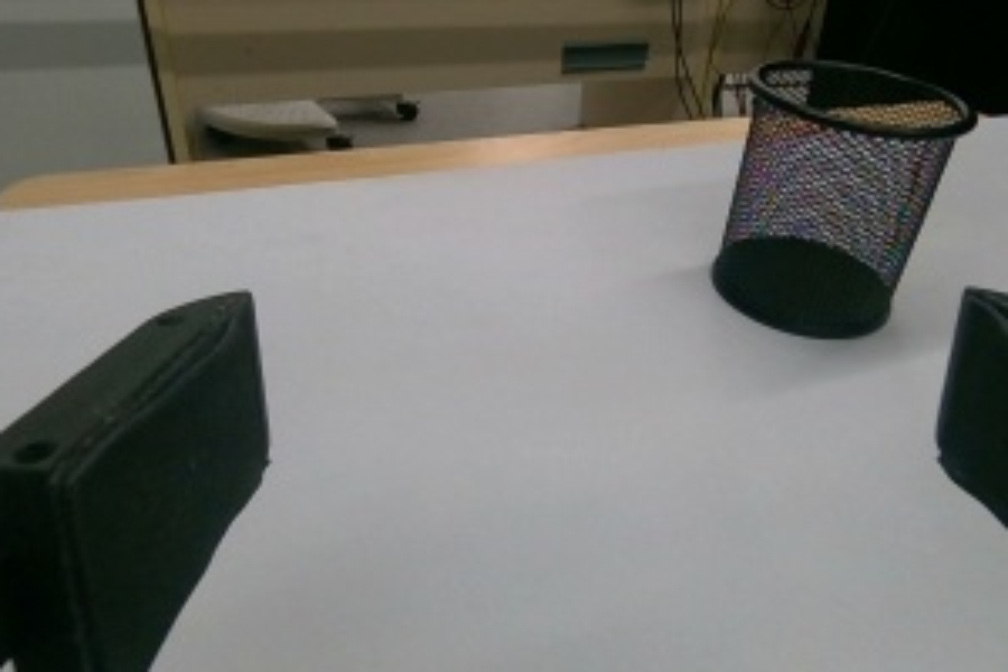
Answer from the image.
Question: The pen cup, length end to end (m)? Tell me briefly.
Answer: Around 0.125 m long.

Question: Does the pen cup measure less than 0.037 m from side to side?
Answer: no

Question: Report the depth value at the pen cup. (Unit: m) Tell me briefly.
Answer: I'd say 0.269 m.

